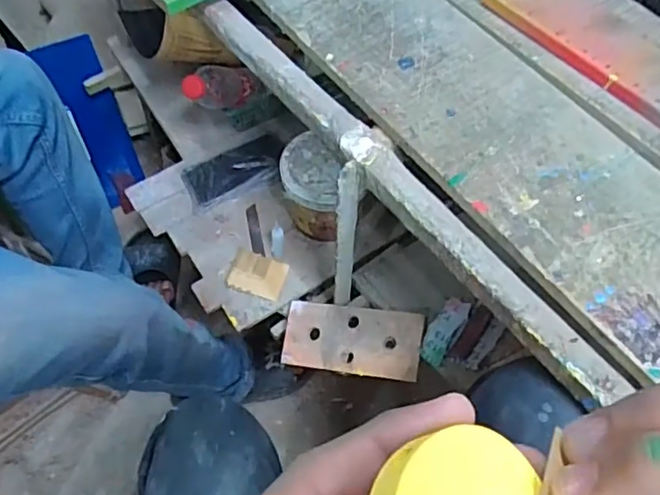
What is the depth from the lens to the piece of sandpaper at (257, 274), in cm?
87.8
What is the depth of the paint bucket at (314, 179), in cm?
87.0
